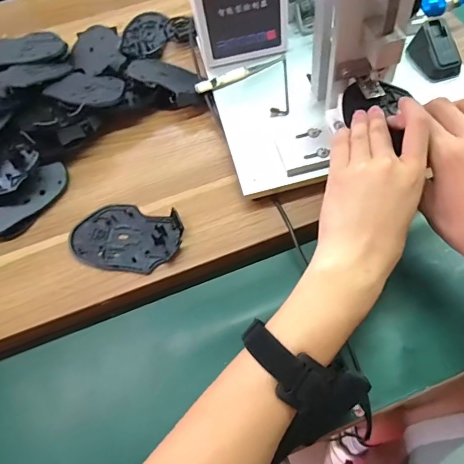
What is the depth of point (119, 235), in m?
0.404
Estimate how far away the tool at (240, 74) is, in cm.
49.1
